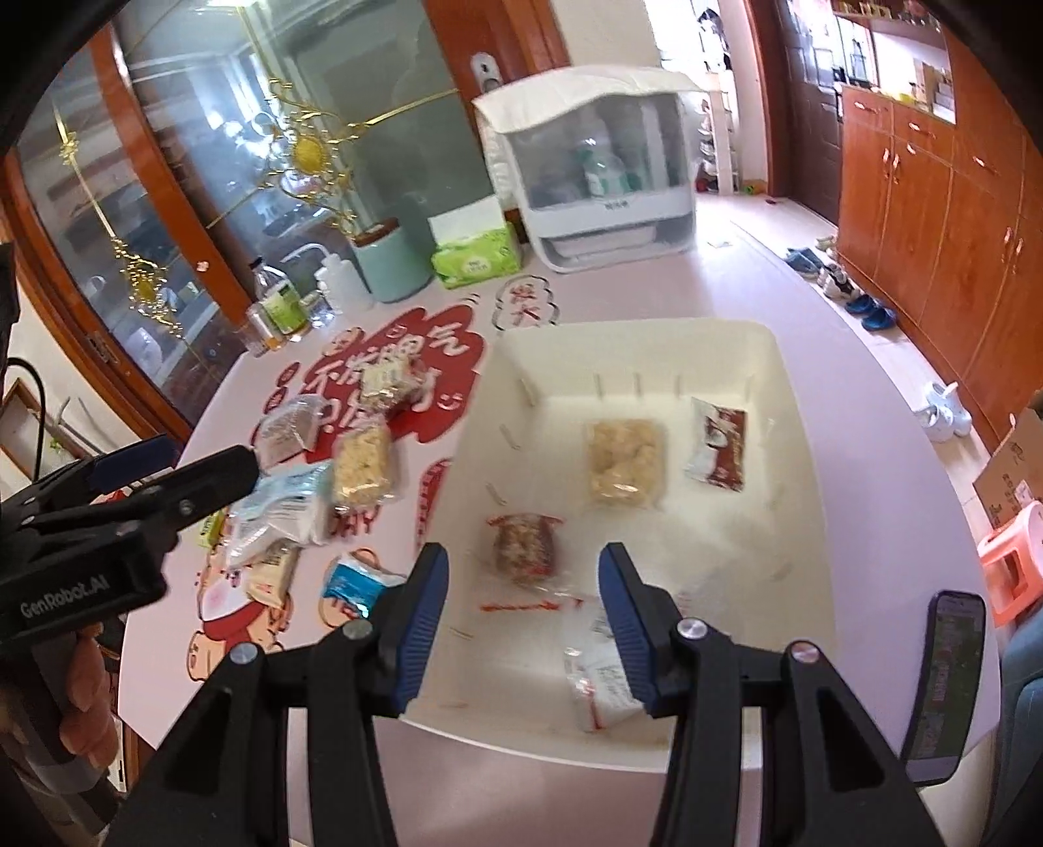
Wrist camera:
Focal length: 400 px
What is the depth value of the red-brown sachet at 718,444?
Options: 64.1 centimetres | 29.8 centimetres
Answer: 29.8 centimetres
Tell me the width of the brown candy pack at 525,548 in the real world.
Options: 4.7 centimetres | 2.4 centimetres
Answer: 4.7 centimetres
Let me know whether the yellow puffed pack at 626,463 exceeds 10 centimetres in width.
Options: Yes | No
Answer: No
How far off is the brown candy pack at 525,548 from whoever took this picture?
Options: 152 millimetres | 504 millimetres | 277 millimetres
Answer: 277 millimetres
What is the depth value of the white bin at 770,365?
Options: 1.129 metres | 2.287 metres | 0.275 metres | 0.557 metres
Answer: 0.275 metres
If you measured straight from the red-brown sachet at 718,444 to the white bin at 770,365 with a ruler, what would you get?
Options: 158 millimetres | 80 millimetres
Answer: 80 millimetres
